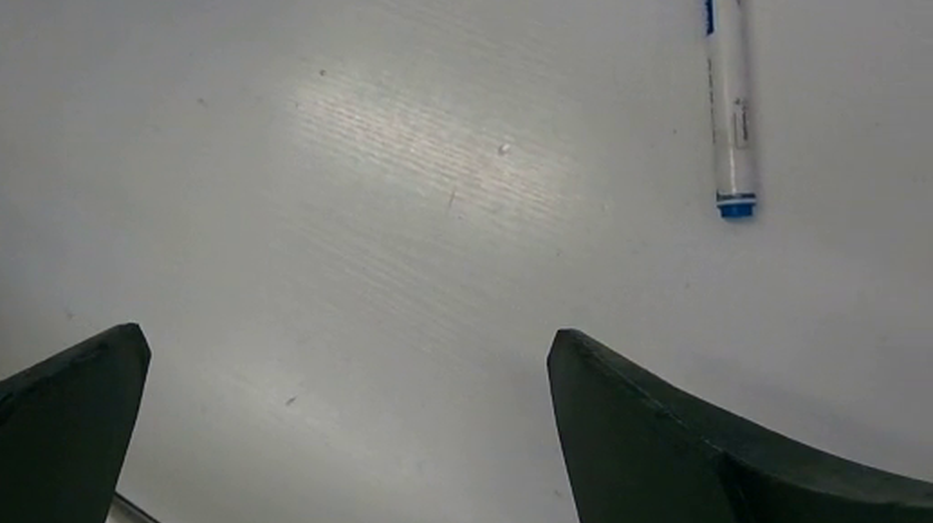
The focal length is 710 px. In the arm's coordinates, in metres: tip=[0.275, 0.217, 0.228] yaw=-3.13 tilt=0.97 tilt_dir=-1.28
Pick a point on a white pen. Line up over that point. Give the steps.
White pen: at (726, 51)
Spot straight below the gripper: (525, 312)
Gap right in the image ≈ 0.088 m
Gap up in the image ≈ 0.114 m
Image right, in the arm's axes = (cos(yaw), sin(yaw)) = (cos(-3.13), sin(-3.13)) = (-1.000, -0.012)
Image up, in the arm's axes = (-sin(yaw), cos(yaw)) = (0.012, -1.000)
Move = gap right × image right + gap up × image up = 0.088 × (-1.000, -0.012) + 0.114 × (0.012, -1.000) = (-0.087, -0.115) m
Goal = tip + move = (0.275, 0.217) + (-0.087, -0.115) = (0.188, 0.102) m
Distance to move = √((-0.087)² + (-0.115)²) = 0.144 m
Already lined up (within 0.02 m)? 0.144 ≥ 0.02, so no
